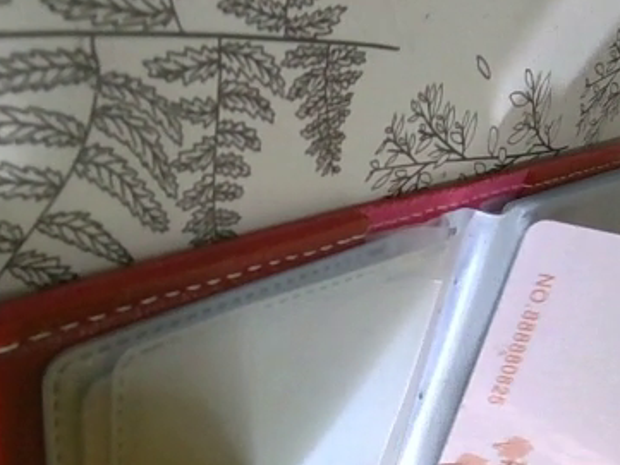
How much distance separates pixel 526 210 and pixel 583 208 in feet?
0.09

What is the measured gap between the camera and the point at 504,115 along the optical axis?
11.0cm

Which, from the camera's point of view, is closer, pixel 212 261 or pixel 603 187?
pixel 212 261

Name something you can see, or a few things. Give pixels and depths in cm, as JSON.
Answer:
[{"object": "pink card", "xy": [579, 405], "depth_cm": 11.9}]

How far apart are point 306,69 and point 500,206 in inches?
2.06

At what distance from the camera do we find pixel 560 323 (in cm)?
11.4

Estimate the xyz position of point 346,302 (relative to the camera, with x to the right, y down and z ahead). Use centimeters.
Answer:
(0.5, 0.9, 9.0)

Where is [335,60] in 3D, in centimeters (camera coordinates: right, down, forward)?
(0.3, -1.9, 7.6)

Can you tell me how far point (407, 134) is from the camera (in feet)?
0.30

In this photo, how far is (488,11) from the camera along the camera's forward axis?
0.309 feet

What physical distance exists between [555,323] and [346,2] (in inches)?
2.63

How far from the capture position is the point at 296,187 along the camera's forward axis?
8.0 cm

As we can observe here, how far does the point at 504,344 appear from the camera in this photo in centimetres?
11.4

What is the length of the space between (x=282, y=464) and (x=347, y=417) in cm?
1.4

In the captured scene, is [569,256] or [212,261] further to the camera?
[569,256]

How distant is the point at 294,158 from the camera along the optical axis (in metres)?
0.08

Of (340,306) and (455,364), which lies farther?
(455,364)

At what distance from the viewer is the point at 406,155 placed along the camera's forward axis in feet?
0.31
